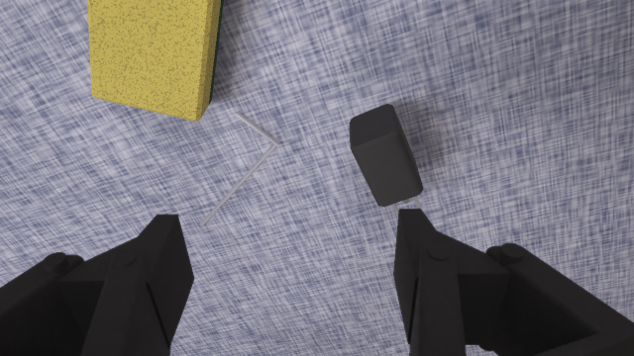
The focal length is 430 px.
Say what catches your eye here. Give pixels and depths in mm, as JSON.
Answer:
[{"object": "sponge", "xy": [155, 53], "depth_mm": 206}, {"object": "charger", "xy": [384, 156], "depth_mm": 219}, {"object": "hex key", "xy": [250, 171], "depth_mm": 269}]

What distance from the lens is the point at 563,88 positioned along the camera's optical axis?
235 mm

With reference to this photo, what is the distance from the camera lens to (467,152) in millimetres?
259

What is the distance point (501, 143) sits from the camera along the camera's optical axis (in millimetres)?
255

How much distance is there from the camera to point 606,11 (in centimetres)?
21.3

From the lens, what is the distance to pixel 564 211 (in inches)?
11.02

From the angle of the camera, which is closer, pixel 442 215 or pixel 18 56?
pixel 18 56

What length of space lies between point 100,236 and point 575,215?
32.2cm

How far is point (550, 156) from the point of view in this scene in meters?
0.259

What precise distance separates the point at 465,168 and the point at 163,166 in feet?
0.613

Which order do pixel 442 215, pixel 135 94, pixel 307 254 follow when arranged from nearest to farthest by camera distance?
pixel 135 94, pixel 442 215, pixel 307 254

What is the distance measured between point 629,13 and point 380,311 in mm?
247

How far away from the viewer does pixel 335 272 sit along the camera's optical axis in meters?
0.318

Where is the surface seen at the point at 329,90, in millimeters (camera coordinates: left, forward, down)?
(-7, 241, -49)

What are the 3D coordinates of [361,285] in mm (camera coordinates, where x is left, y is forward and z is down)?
(-33, 324, 80)

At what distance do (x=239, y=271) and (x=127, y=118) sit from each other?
135 millimetres

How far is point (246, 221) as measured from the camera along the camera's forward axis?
29.5 centimetres
